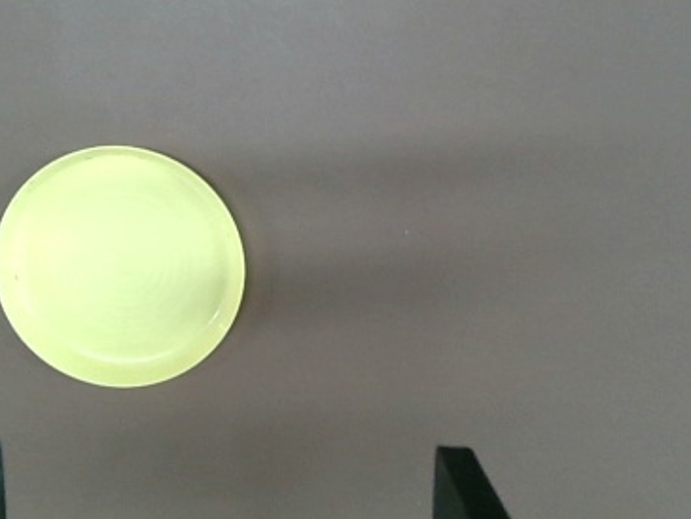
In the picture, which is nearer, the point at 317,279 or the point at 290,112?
the point at 290,112

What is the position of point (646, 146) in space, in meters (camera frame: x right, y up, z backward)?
(0.223, 0.085, -0.562)

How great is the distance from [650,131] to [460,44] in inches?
6.19

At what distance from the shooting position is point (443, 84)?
53.5 centimetres

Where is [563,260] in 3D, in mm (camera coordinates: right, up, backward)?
(164, 1, -578)

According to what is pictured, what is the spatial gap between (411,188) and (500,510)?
0.435m

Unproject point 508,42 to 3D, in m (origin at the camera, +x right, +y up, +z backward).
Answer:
(0.117, 0.158, -0.532)

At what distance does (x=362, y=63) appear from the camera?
20.69 inches

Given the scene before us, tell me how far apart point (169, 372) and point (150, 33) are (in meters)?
0.253

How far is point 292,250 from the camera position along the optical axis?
0.556m

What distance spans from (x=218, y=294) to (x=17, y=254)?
154 mm

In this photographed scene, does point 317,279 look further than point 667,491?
No

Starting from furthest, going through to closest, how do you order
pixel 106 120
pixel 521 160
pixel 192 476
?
pixel 192 476 > pixel 521 160 > pixel 106 120

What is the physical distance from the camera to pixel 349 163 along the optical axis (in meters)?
0.544

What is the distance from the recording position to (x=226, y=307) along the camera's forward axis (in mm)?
553

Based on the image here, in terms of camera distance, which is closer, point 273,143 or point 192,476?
point 273,143

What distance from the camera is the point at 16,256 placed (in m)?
0.531

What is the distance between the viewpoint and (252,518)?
609mm

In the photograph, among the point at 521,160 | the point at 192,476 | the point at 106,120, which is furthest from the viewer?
the point at 192,476

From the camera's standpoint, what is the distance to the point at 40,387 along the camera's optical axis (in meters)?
0.564

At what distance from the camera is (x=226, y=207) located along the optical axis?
0.542m

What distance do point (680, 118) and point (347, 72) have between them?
250 mm

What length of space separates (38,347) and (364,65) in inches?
12.74
